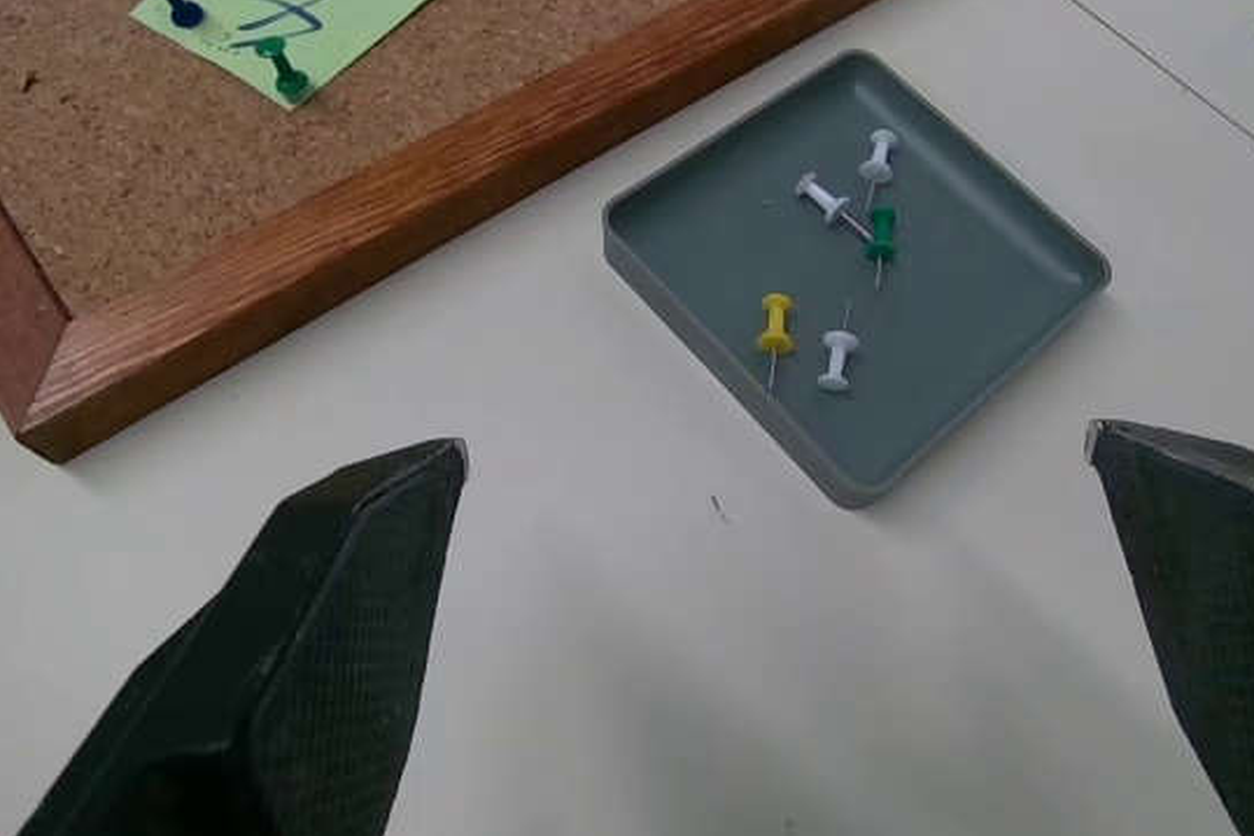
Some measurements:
Say someone nudges the blue pin at 185,15 straight toward the middle of the picture. Would it slide left or right?
a) right
b) left
-> a)
To protect a centred gripper from the small dark grey tray at 989,278, on which side should a bumper pad go, right or left?
a) right
b) left
-> a)
